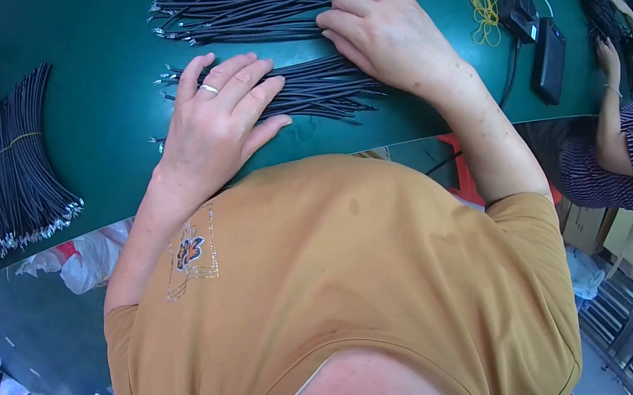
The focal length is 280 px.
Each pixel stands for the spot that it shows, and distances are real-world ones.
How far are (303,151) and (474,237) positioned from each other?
0.643 ft

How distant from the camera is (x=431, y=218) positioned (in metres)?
0.211

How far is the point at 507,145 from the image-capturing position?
248 mm

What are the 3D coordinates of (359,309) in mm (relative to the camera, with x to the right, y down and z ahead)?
(26, 68, 159)

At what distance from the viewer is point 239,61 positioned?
23.8 cm

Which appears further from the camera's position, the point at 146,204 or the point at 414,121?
the point at 414,121

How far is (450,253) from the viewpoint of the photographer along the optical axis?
184mm

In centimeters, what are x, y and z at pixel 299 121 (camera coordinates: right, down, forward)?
(-1.8, -8.4, 30.0)

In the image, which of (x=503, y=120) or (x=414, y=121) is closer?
(x=503, y=120)

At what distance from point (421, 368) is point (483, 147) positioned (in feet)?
0.759

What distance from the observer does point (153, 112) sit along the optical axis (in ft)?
0.853

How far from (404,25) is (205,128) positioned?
0.195m

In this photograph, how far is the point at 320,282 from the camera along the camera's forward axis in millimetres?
175

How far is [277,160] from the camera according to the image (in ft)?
0.978

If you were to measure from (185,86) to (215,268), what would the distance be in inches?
6.54

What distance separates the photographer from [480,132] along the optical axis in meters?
0.246

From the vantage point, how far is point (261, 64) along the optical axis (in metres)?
0.249

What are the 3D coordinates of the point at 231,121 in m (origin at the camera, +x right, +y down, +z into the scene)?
(-0.072, -0.066, 0.227)

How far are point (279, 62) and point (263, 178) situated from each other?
0.420 ft

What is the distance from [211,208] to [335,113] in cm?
16.6
